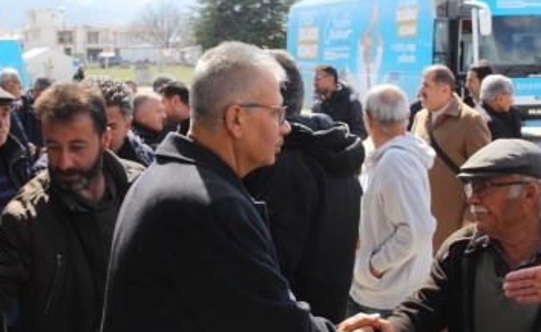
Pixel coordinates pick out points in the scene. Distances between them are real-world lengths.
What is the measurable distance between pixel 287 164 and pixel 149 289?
4.22ft

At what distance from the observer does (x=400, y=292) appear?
172 inches

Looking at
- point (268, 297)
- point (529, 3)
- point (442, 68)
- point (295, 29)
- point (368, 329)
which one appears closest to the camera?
point (268, 297)

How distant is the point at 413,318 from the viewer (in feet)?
9.82

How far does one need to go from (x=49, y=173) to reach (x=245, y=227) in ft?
4.46

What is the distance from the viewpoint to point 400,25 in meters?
18.9

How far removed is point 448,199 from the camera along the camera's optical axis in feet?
19.7

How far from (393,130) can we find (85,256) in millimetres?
2099

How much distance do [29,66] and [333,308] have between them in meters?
37.2

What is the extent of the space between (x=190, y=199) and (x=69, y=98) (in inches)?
53.9

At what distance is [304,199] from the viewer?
10.9 feet

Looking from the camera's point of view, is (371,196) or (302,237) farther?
(371,196)

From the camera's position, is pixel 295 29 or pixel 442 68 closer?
pixel 442 68

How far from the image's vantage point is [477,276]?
289 centimetres

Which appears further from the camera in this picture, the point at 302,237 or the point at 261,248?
the point at 302,237

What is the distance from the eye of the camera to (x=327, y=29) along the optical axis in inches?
915

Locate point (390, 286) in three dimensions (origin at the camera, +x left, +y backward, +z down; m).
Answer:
(-0.66, -4.36, 0.67)

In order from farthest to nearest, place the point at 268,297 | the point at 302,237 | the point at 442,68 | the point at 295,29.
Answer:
1. the point at 295,29
2. the point at 442,68
3. the point at 302,237
4. the point at 268,297

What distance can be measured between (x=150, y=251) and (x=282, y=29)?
43.6m

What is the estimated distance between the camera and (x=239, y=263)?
2.13 m

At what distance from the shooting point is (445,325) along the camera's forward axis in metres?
3.02

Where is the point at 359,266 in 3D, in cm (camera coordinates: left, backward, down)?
(-50, -448, 57)

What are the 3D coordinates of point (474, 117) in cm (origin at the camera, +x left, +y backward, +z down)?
(-156, -608, -37)
